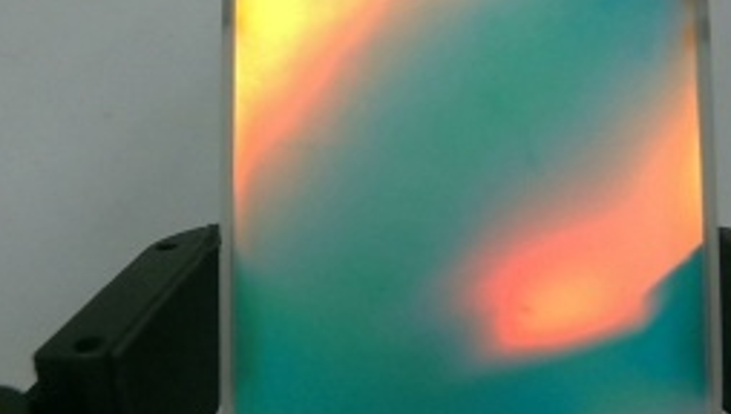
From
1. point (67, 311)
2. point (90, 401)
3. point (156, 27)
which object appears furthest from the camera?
point (156, 27)

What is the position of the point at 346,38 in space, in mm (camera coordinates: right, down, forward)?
(-2, -21, 81)

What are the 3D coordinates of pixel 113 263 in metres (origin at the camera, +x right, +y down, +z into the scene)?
(-0.070, 0.016, 0.180)

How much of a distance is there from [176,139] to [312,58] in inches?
4.92

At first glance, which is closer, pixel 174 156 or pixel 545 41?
pixel 545 41

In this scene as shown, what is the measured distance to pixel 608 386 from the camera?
7.4 cm

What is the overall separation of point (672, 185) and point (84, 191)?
166 millimetres

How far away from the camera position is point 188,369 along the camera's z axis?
81 mm

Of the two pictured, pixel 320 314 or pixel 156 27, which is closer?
pixel 320 314

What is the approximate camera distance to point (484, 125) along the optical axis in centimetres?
7.8

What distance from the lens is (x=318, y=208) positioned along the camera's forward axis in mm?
79

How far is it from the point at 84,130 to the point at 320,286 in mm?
149

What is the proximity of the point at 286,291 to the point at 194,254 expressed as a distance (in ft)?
0.06

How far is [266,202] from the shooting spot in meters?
0.08

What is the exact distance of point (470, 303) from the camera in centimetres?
7.6

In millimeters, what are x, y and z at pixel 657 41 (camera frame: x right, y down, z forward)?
(38, -21, 78)

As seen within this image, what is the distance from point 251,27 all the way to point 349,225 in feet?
0.09

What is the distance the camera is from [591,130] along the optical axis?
77 millimetres

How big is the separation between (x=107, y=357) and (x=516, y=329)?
4.6cm

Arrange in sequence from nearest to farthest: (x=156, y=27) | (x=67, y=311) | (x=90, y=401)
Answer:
(x=90, y=401)
(x=67, y=311)
(x=156, y=27)

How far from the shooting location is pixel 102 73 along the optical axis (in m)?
0.21

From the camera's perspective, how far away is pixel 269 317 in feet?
0.26
